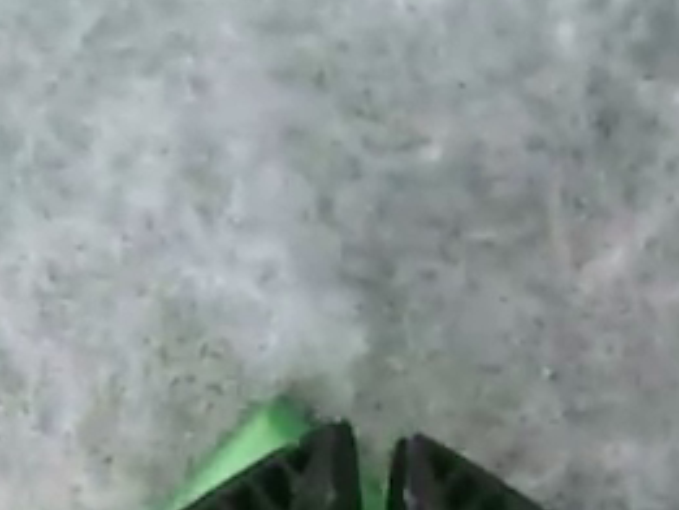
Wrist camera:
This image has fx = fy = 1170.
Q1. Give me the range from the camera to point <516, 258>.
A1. 12 centimetres

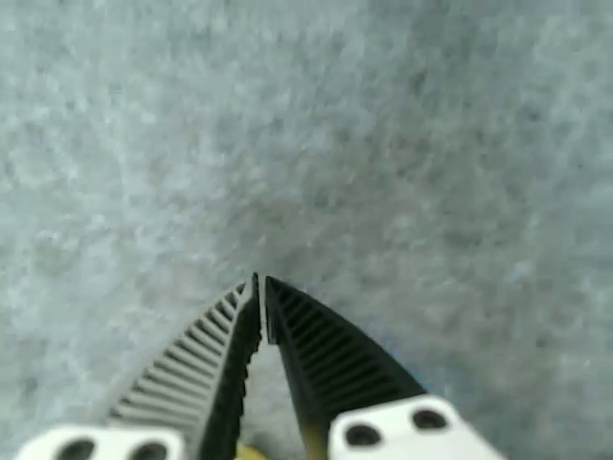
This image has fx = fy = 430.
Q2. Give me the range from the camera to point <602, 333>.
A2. 13 centimetres

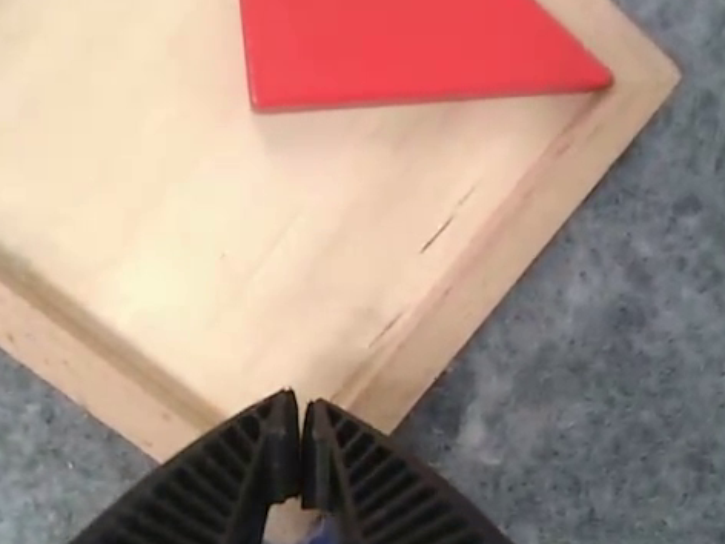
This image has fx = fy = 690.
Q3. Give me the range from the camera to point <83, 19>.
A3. 13 centimetres

